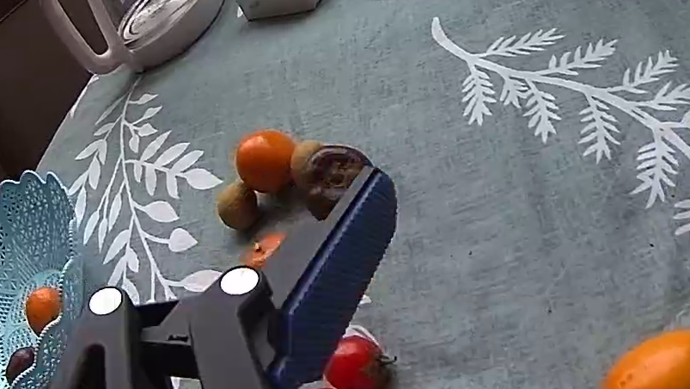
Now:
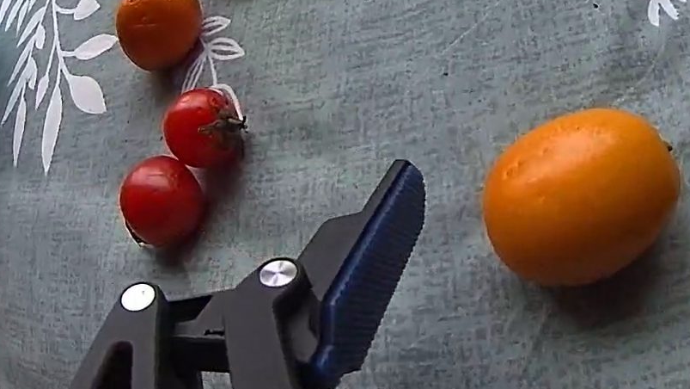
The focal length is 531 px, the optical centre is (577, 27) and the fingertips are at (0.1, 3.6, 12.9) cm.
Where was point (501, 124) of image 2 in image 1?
[599, 341]
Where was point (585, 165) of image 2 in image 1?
[670, 369]
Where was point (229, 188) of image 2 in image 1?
out of view
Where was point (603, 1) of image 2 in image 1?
[657, 240]
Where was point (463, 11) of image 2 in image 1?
[552, 260]
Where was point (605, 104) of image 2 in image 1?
[672, 319]
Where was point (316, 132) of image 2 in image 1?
[453, 360]
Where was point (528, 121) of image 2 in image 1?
[618, 336]
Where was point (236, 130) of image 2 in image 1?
[386, 365]
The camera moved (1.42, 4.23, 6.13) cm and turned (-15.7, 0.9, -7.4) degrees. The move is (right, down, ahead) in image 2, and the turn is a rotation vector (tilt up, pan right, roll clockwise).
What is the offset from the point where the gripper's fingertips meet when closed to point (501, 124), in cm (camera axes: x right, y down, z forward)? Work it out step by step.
Same point in image 1: (599, 341)
Lens distortion: large, but it mostly cancels out here
Corrected for the turn = (599, 341) rotated by (15.7, -0.9, 7.4) degrees = (561, 168)
Shift in x = 561 - 501 = 60 px
Pixels from centre = 561 - 577 = -16 px
Depth = (focal length × move right - pixels from centre × move ahead) / shift = (531 × 1.42 - (-16) × 6.13) / 60 = (754.02 - (-98.08)) / 60 = 852.1 / 60 = 14.2 cm
Right of the camera = (x - centre x) × depth / focal length = (501 - 577) × 14.2 / 531 = -2.0 cm
Down from the camera = (y - centre y) × depth / focal length = (124 - 27) × 14.2 / 531 = 2.6 cm
Offset = (right, down, depth) - fingertips = (-2.0, 2.6, 14.2) - (0.1, 3.6, 12.9) = (-2.1, -1.0, 1.3) cm
Would closing now pinch that exact spot? maybe
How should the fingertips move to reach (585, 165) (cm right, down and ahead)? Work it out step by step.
Same point in image 1: (670, 369)
Lens distortion: too large to triangulate
Depth ≈ 10.4 cm
Right of the camera = (x - centre x) × depth / focal length = (585 - 577) × 10.4 / 531 = 0.2 cm
Down from the camera = (y - centre y) × depth / focal length = (165 - 27) × 10.4 / 531 = 2.7 cm
Offset = (right, down, depth) - fingertips = (0.2, 2.7, 10.4) - (0.1, 3.6, 12.9) = (0.1, -0.9, -2.5) cm
Would closing now pinch that exact spot? maybe
